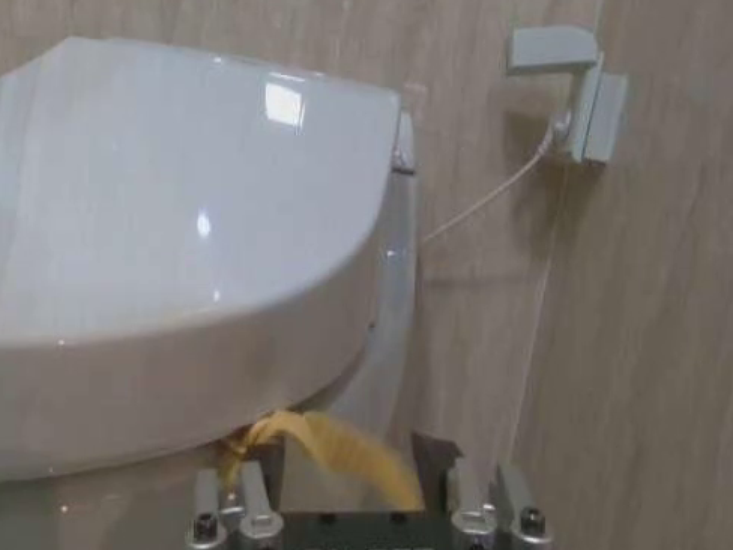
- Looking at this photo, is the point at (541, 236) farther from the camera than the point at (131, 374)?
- Yes.
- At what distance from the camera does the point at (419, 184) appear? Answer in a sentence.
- Looking through the camera, the point at (419, 184) is about 81.5 centimeters away.
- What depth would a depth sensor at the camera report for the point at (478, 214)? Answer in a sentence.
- The estimated depth of the point at (478, 214) from the camera is 81.1 centimeters.
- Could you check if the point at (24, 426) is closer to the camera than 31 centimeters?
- Yes.
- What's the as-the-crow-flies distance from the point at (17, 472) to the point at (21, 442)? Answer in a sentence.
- The distance separating the point at (17, 472) and the point at (21, 442) is roughly 1.0 centimeters.
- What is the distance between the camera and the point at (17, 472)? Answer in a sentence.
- From where the picture was taken, the point at (17, 472) is about 15.9 centimeters away.
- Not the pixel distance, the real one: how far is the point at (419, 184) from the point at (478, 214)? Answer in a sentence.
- The distance separating the point at (419, 184) and the point at (478, 214) is roughly 10.2 centimeters.
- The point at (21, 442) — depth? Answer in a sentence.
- The point at (21, 442) lies at roughly 15.6 centimeters from the camera.
